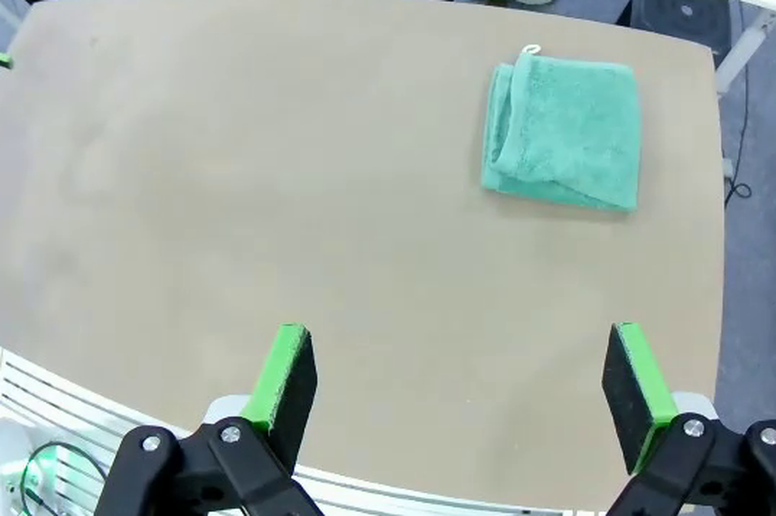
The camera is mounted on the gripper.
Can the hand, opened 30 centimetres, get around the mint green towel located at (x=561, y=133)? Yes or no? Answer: yes
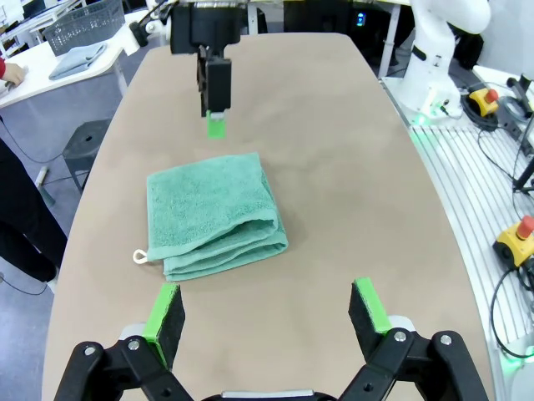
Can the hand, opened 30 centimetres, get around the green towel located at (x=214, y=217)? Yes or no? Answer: yes
